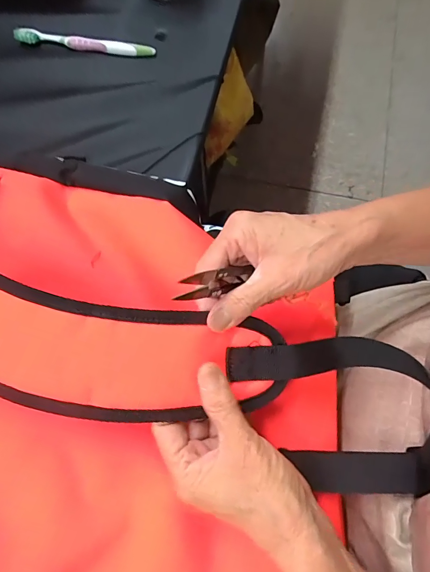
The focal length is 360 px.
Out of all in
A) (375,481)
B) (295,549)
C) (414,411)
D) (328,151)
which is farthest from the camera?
(328,151)

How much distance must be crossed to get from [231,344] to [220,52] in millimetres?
427

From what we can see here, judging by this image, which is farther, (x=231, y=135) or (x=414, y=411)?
(x=231, y=135)

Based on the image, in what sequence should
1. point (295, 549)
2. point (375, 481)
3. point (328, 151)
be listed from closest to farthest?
point (295, 549), point (375, 481), point (328, 151)

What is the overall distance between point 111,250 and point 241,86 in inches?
21.84

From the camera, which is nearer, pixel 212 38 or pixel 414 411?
pixel 414 411

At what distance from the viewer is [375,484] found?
0.823 ft

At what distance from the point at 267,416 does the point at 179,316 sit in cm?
11.1

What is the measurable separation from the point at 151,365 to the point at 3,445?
0.150 m

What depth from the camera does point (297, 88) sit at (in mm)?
1371

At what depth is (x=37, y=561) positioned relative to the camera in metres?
0.255

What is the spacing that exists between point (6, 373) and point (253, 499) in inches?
7.30

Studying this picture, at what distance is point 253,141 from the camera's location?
1.214 m

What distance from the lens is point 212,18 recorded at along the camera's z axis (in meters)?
0.505

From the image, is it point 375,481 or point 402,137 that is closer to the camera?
point 375,481

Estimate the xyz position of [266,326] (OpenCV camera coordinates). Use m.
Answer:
(0.038, 0.030, 0.264)

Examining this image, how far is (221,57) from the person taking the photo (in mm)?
482

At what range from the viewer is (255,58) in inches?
47.50

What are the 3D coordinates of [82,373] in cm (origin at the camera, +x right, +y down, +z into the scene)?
(-9.2, 6.1, 24.8)

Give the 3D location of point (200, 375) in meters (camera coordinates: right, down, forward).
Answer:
(-0.010, 0.061, 0.243)

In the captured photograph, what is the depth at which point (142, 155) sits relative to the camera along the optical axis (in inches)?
16.47

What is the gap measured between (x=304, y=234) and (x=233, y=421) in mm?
134

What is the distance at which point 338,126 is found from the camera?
4.488ft
